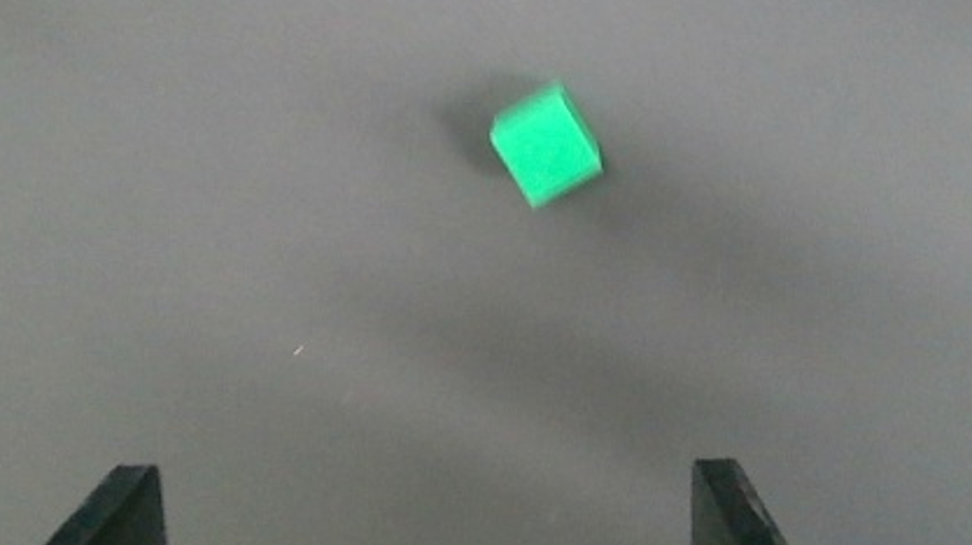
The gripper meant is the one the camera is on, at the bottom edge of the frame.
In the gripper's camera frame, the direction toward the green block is up.
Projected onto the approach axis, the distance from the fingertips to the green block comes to 239mm.
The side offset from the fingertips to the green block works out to 35mm right.
